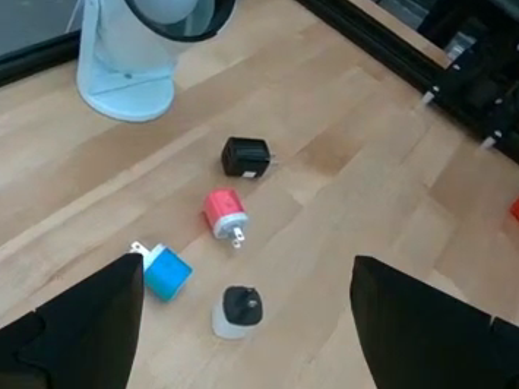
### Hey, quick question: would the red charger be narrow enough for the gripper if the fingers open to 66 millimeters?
Yes.

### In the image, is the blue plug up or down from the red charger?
Down.

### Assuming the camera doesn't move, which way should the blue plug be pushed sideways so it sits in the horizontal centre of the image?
Right.

